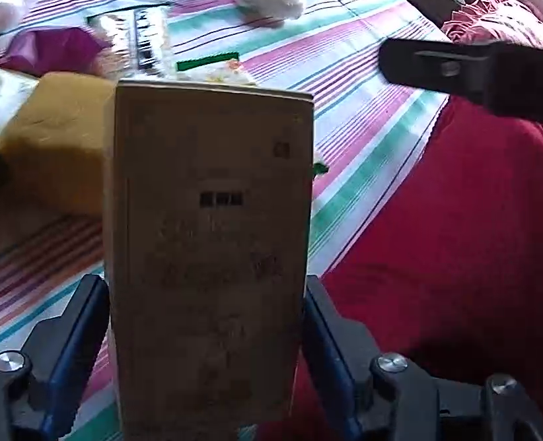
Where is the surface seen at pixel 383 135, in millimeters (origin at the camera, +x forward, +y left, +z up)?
(321, -94, 67)

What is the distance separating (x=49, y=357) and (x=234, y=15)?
338 mm

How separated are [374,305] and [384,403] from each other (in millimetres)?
81

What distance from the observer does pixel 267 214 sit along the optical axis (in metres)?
0.104

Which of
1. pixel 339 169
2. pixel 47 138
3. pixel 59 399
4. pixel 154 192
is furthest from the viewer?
pixel 339 169

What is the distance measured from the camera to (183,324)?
0.102m

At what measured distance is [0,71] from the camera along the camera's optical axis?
6.22 inches

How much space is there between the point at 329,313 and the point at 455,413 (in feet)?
0.143

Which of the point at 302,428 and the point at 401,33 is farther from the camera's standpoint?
the point at 401,33

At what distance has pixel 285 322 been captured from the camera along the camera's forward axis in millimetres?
113

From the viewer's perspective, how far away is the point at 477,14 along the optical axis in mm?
1133

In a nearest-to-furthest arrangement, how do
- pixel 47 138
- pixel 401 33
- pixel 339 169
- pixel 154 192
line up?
pixel 154 192
pixel 47 138
pixel 339 169
pixel 401 33

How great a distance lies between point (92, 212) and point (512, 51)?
0.174 metres

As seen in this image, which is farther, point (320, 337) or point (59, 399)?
point (320, 337)

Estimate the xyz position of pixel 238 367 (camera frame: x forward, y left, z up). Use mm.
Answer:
(110, 8, -42)

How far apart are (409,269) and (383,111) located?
0.222m

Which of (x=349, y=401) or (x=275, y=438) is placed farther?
(x=275, y=438)

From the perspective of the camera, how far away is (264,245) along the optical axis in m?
0.106

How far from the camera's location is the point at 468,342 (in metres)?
0.126

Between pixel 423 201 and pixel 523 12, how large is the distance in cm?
202.6

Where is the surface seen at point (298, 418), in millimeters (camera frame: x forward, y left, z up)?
(147, -13, -78)

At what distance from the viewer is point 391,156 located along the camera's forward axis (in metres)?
0.309

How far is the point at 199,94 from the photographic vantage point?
3.61 inches
